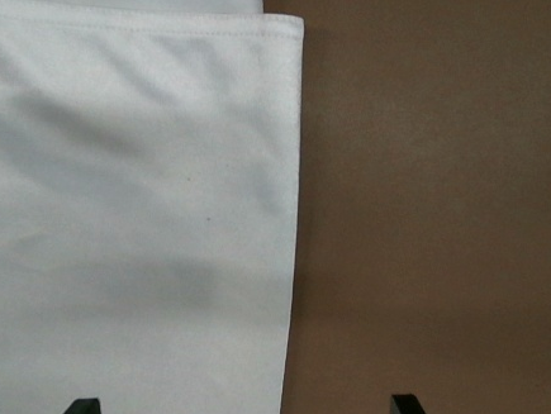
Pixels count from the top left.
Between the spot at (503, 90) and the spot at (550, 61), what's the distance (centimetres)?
2.8 cm
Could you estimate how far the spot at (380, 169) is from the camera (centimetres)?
27.1 cm
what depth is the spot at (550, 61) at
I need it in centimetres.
26.1 cm
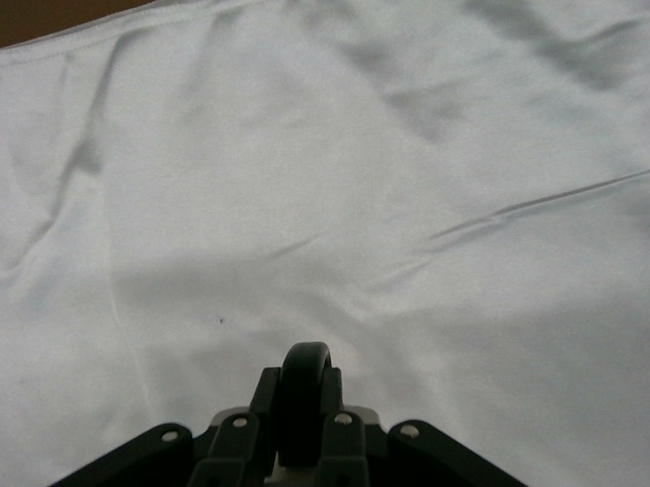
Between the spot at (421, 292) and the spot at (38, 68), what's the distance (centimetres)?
29.2 cm
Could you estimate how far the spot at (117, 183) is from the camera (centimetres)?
25.9 cm
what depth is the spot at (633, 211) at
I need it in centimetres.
21.7 cm
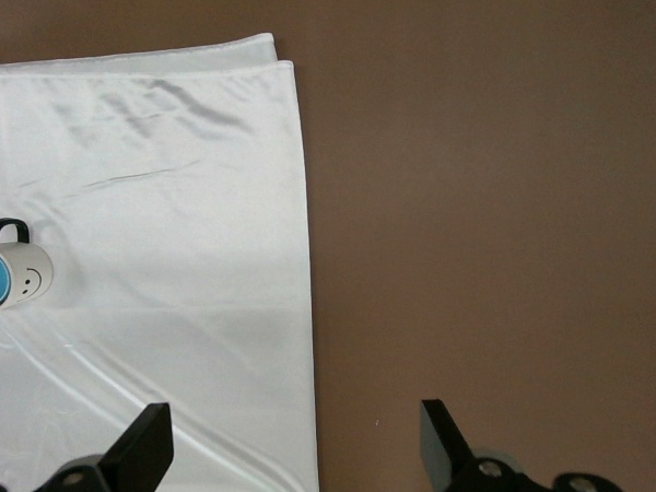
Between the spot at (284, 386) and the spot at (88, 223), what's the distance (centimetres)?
38.2 cm
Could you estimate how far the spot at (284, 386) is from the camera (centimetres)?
63.7 cm
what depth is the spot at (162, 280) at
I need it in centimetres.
62.8 cm
